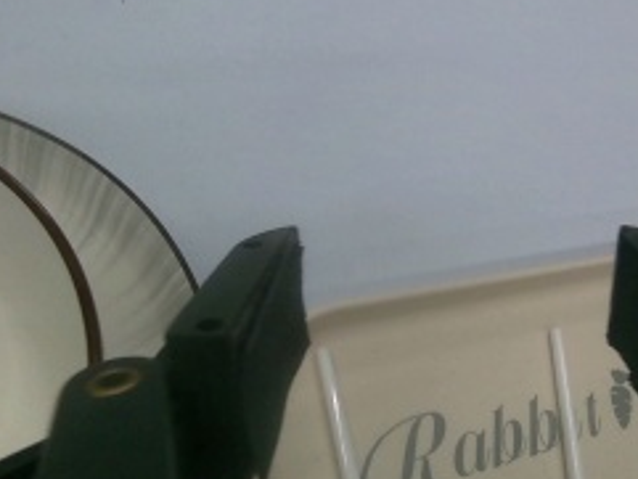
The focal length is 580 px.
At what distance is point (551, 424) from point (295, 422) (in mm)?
83

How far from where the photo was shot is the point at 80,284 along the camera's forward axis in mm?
104

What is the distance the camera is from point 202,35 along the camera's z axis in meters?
0.230

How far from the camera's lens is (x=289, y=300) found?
0.301ft

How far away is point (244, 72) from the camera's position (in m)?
0.226

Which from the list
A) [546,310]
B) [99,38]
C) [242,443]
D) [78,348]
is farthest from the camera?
[99,38]

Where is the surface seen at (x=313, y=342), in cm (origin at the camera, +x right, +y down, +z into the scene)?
(-0.1, 3.1, 17.6)

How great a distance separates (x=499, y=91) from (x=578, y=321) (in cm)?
10.9

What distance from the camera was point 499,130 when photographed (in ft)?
0.773

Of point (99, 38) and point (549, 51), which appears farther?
point (549, 51)

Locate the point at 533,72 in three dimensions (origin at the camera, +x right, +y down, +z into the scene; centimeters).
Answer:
(10.0, -7.8, 25.6)

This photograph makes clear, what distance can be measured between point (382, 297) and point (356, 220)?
1.41 inches

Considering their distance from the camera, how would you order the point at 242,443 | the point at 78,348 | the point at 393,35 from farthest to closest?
the point at 393,35 > the point at 78,348 > the point at 242,443

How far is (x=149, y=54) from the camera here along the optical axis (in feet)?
0.728

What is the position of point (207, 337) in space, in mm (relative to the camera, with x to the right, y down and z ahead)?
(-13, 11, 69)

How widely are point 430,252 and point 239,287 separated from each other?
0.132 meters

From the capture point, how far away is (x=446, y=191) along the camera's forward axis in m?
0.217

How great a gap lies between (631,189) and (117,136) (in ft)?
0.674

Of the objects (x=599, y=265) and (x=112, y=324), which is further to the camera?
(x=599, y=265)

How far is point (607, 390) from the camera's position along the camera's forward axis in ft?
0.609

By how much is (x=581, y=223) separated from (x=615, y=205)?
0.022m

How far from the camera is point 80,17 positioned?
0.224m

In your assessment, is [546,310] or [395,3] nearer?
[546,310]
